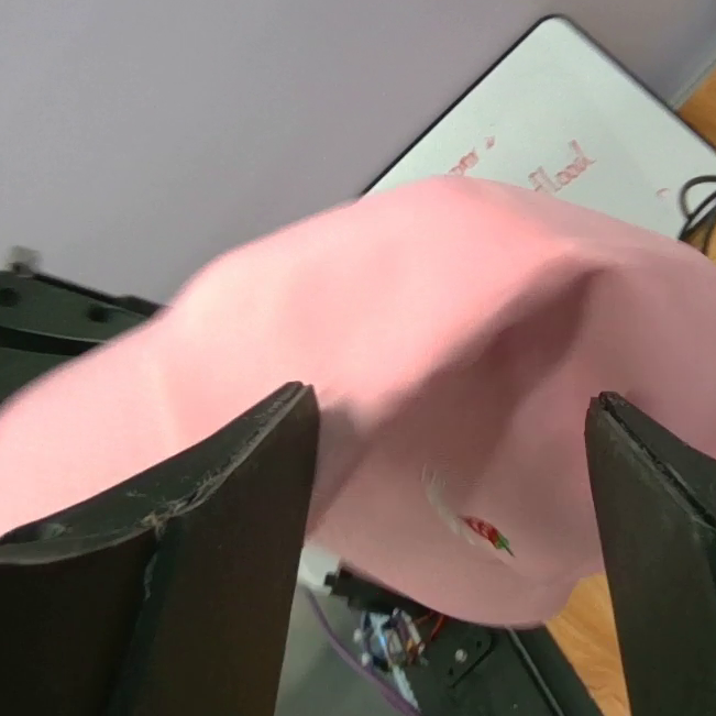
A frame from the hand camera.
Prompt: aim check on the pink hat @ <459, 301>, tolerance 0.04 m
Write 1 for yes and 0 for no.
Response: 1

